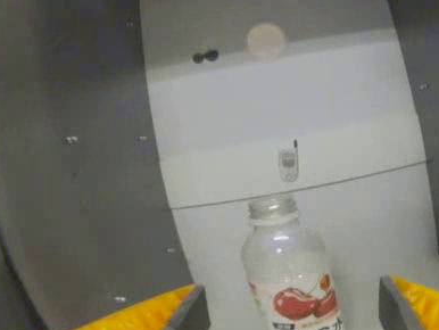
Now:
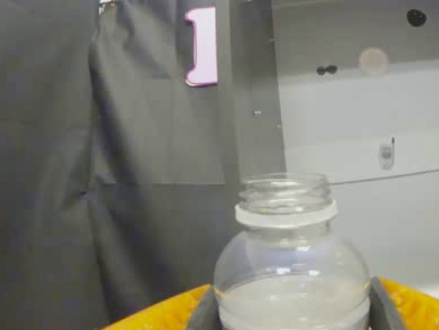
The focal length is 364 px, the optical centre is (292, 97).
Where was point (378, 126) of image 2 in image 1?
[276, 125]
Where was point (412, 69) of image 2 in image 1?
[315, 49]
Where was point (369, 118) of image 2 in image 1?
[261, 116]
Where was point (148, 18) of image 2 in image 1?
hidden
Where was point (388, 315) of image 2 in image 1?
on the gripper
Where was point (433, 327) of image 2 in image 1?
on the gripper
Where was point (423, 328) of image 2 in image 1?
on the gripper
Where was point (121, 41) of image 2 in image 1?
hidden
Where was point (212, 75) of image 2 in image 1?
hidden
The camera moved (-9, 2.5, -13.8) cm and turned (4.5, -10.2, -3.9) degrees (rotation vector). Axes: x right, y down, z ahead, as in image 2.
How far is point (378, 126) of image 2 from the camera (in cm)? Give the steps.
In image 1: (276, 125)
Lens distortion: too large to triangulate
Depth ≈ 60.9 cm
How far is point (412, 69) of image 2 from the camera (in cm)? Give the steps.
In image 1: (315, 49)
Lens distortion: too large to triangulate
Depth ≈ 62.3 cm
